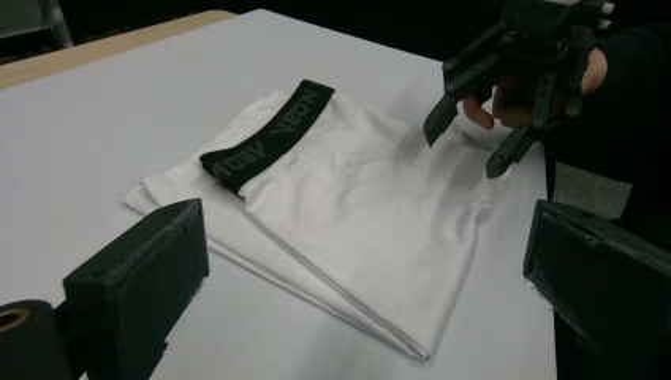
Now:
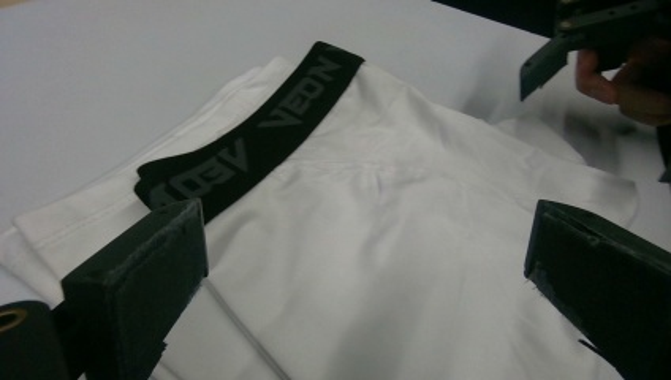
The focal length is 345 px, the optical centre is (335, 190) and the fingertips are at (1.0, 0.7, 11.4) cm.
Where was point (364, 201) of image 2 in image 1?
[338, 173]
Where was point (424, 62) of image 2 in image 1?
[379, 91]
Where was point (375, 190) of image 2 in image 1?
[345, 167]
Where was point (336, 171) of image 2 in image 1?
[320, 157]
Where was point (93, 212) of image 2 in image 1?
[177, 180]
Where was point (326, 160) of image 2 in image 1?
[313, 151]
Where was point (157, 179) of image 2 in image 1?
[215, 160]
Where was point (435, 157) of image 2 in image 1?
[383, 148]
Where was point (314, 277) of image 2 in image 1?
[309, 211]
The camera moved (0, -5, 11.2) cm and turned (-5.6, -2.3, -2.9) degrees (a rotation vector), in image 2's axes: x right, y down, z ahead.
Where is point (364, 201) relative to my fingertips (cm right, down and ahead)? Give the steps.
Match in image 1: (338, 173)
Lens distortion: small
Corrected for the turn = (338, 173) rotated by (5.6, 2.3, 2.9) degrees = (354, 139)
Parallax in y = 139 - 201 = -62 px
Pixels from centre = 139 - 190 = -51 px
Depth = (focal length * move down - pixels from centre * move ahead) / parallax = (345 * (-5) - (-51) * 11.2) / (-62) = (-1725 - (-571.2)) / (-62) = -1153.8 / (-62) = 18.6 cm
Right of the camera = (x - centre x) * depth / focal length = (364 - 335) * 18.6 / 345 = 1.6 cm
Down from the camera = (y - centre y) * depth / focal length = (201 - 190) * 18.6 / 345 = 0.6 cm
From the fingertips = (right, down, depth) - fingertips = (1.6, 0.6, 18.6) - (1.0, 0.7, 11.4) = (0.6, -0.1, 7.2) cm
Between the fingers? no
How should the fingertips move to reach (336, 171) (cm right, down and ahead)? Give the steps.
Match in image 1: (320, 157)
Lens distortion: small
Corrected for the turn = (320, 157) rotated by (5.6, 2.3, 2.9) degrees = (336, 122)
Parallax in y = 122 - 171 = -49 px
Pixels from centre = 122 - 190 = -68 px
Depth = (focal length * move down - pixels from centre * move ahead) / parallax = (345 * (-5) - (-68) * 11.2) / (-49) = (-1725 - (-761.6)) / (-49) = -963.4 / (-49) = 19.7 cm
Right of the camera = (x - centre x) * depth / focal length = (336 - 335) * 19.7 / 345 = 0.1 cm
Down from the camera = (y - centre y) * depth / focal length = (171 - 190) * 19.7 / 345 = -1.1 cm
From the fingertips = (right, down, depth) - fingertips = (0.1, -1.1, 19.7) - (1.0, 0.7, 11.4) = (-0.9, -1.8, 8.3) cm
Between the fingers? no
